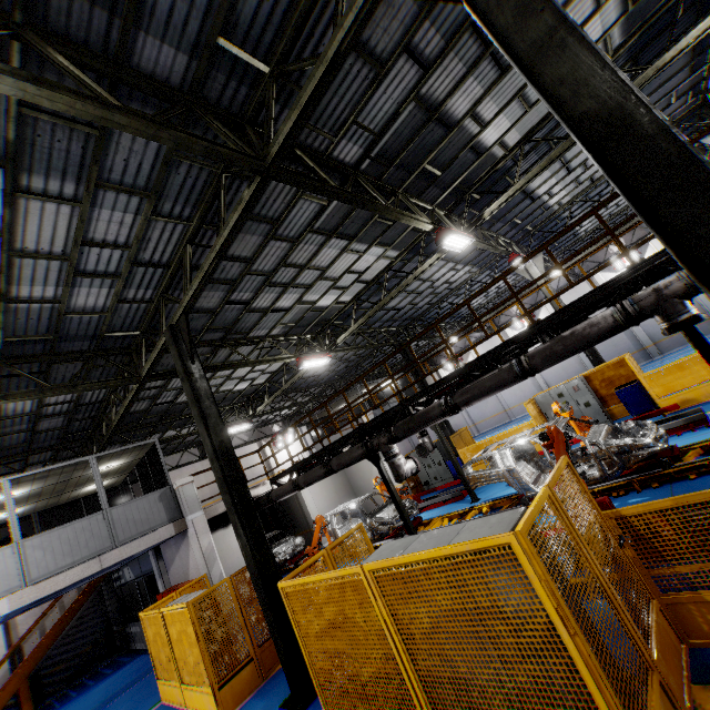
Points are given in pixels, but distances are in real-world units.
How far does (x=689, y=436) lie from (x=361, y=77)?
38.4 ft

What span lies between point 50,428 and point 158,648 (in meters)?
8.58

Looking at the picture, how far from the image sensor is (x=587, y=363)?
28.8 m

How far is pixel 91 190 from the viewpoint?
588 centimetres

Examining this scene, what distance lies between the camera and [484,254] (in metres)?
17.2

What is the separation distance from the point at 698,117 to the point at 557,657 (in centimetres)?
1982

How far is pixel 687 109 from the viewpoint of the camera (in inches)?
520

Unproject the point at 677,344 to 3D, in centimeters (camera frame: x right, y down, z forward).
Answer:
(2305, -75, 2539)

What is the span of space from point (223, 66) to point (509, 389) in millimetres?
33321

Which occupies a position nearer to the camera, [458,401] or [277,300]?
[458,401]

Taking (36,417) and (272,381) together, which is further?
(272,381)

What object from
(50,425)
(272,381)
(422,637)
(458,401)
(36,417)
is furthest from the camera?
(272,381)

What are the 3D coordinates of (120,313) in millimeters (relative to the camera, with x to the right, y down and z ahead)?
(-5985, -1061, 9055)

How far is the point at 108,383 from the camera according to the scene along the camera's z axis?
31.9ft

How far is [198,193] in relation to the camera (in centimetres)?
694

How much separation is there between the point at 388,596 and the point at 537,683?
5.13 feet

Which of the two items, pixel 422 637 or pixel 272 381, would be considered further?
pixel 272 381

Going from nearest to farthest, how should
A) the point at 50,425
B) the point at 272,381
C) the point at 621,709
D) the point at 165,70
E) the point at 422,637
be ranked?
the point at 621,709, the point at 422,637, the point at 165,70, the point at 50,425, the point at 272,381

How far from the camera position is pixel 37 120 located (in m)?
4.79

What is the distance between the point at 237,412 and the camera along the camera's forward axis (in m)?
21.6

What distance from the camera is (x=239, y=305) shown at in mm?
11297

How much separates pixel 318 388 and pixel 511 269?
2077 centimetres

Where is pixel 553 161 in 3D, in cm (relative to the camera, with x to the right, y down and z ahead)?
(540, -528, 969)
